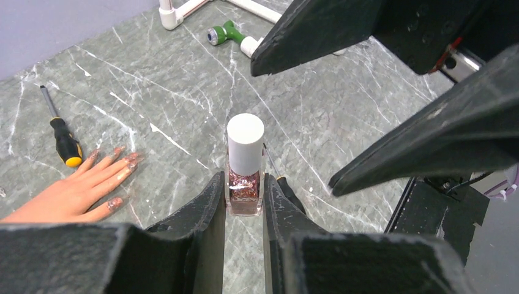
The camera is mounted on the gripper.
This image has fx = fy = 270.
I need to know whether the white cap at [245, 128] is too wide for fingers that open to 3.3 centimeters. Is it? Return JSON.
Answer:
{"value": false}
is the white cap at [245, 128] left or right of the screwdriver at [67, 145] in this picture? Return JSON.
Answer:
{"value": "right"}
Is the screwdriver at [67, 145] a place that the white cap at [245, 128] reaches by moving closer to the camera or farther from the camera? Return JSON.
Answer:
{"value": "farther"}
